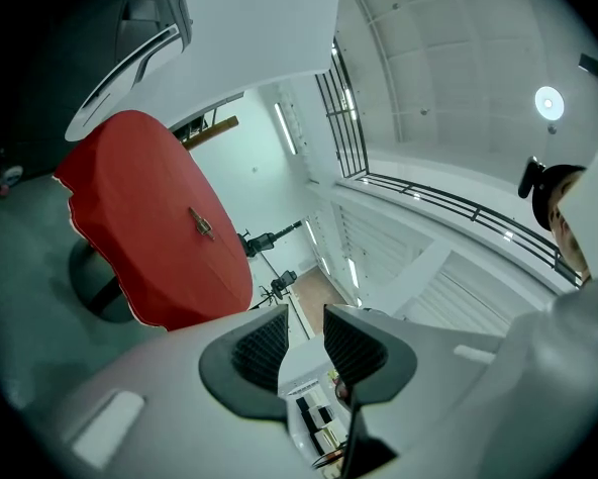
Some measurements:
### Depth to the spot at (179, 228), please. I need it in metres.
Approximately 0.43 metres.

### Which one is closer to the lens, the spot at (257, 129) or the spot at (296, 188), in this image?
The spot at (257, 129), it seems.

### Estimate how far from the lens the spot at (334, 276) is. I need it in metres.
6.60 metres from the camera.

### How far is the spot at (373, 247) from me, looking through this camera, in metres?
Around 2.97 metres.

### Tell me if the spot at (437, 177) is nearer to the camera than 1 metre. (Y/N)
N

